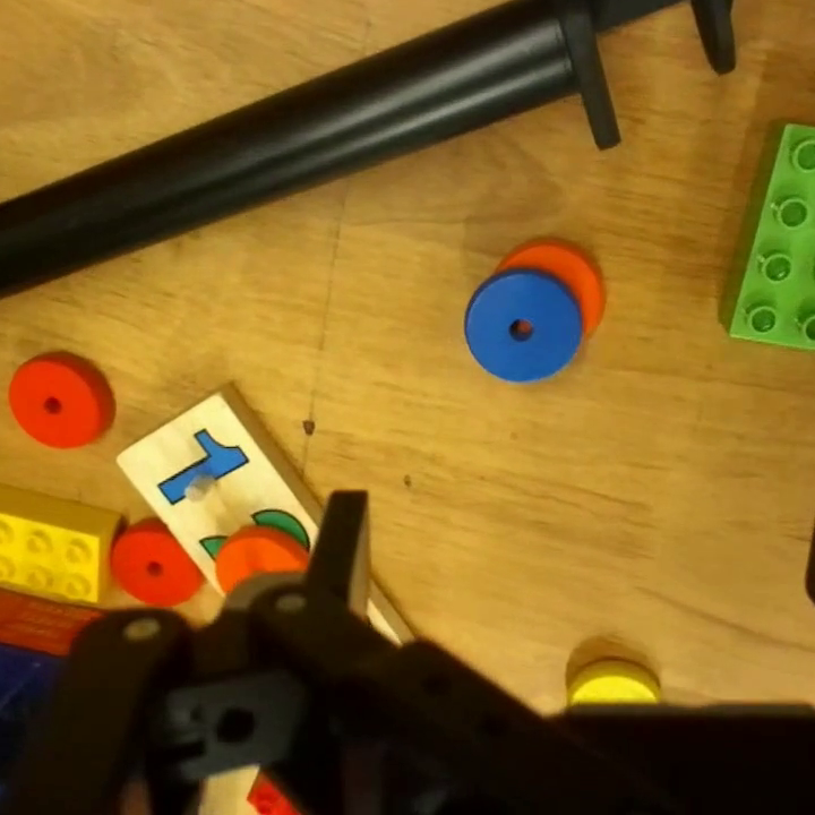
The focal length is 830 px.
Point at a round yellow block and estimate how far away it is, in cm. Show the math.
Position in the image: (612, 680)
Endpoints: (570, 682), (657, 681)
Size in pixels = √((657 − 570)² + (682 − 681)²) = 87 px
Real size ≈ 3.4 cm
Distance from the camera = focal length × real size / size in pixels = 830 × 3.4 / 87 = 32.4 cm
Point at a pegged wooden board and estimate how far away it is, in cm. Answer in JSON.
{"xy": [211, 451], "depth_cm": 30.8}
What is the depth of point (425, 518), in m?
0.319
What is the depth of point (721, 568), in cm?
30.8
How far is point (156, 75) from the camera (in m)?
0.269
